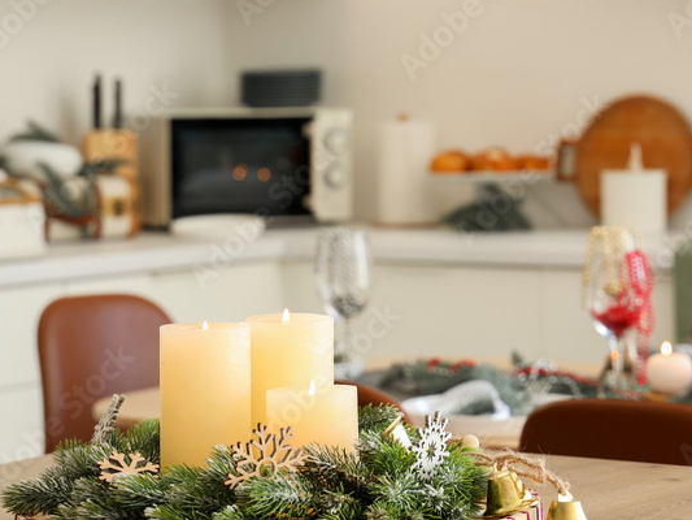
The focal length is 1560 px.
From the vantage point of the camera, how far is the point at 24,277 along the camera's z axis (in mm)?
3350

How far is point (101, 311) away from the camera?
9.19 feet

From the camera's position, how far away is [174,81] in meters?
4.54

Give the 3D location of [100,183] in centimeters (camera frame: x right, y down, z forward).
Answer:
(-62, -19, 393)

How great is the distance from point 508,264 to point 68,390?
1274 millimetres

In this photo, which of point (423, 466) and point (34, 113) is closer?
point (423, 466)

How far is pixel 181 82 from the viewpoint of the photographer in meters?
4.57

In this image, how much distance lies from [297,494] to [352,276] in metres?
1.35

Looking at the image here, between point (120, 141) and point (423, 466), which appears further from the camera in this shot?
point (120, 141)

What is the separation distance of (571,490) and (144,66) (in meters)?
3.37

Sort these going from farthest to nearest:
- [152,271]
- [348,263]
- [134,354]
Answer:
[152,271]
[134,354]
[348,263]

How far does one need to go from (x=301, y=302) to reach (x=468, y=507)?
9.46 feet

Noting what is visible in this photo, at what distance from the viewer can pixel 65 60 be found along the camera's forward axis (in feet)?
13.8

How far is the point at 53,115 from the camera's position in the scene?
13.7ft

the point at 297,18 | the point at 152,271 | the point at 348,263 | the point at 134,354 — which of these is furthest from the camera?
the point at 297,18

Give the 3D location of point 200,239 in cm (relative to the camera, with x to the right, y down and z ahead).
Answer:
(-36, -5, 392)

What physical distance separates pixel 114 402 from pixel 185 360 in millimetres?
163

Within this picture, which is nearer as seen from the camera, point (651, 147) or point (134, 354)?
point (134, 354)

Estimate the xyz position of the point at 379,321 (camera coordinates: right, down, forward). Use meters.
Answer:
(0.08, 0.15, 3.86)

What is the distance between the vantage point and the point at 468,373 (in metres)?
2.20

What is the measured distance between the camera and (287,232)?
4.10m

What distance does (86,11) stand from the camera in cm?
425

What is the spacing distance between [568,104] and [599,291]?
2067mm
